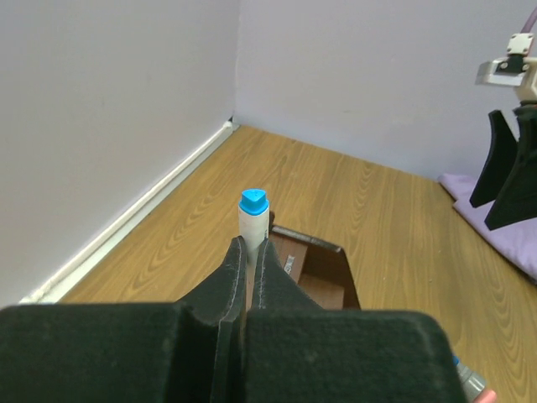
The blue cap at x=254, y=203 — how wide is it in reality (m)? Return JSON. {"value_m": 0.012}
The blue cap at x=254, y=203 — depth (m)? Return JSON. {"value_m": 0.137}
